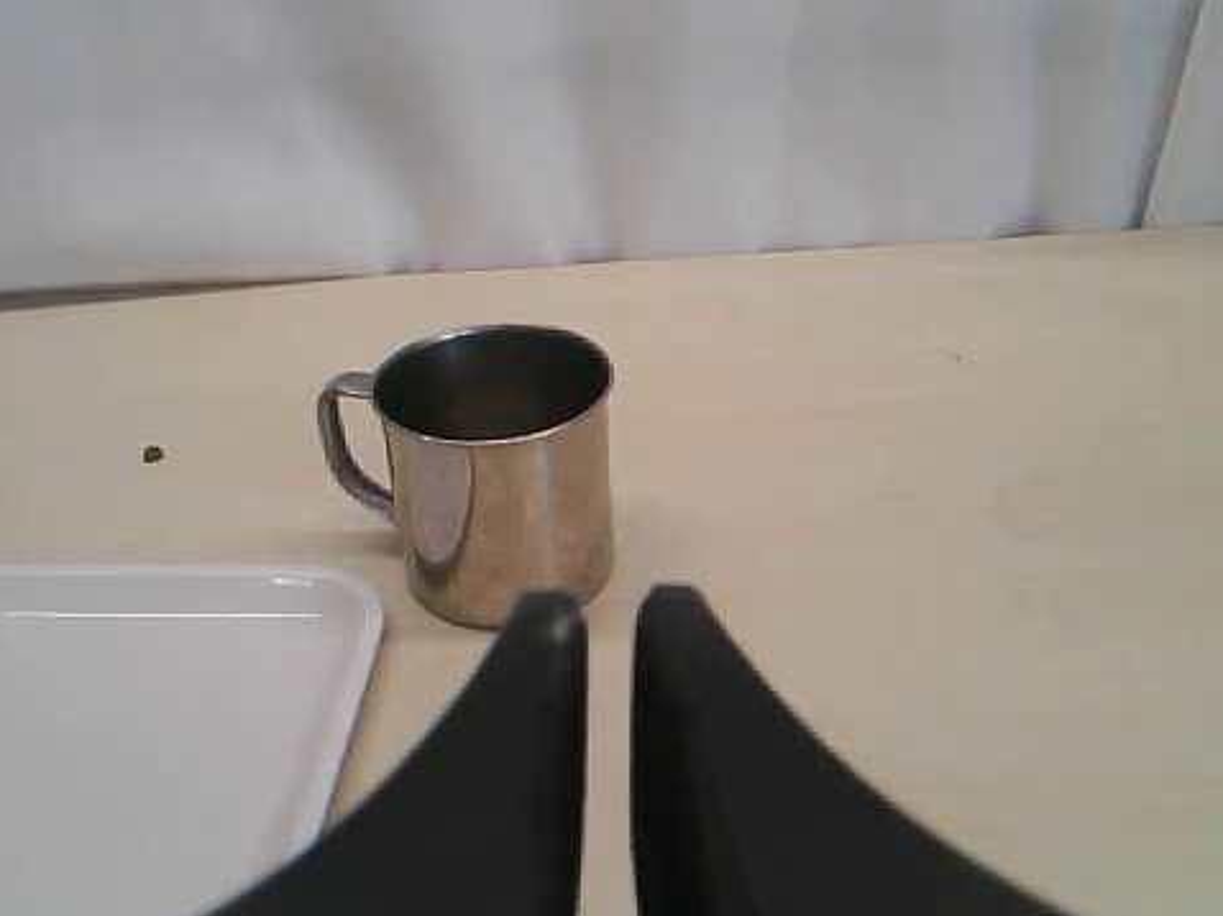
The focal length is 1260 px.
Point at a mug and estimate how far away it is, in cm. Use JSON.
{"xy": [497, 502], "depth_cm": 40.6}
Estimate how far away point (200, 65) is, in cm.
63.3
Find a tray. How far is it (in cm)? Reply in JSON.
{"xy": [19, 771], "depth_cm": 38.7}
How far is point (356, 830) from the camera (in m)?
0.073
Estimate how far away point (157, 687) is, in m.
0.417
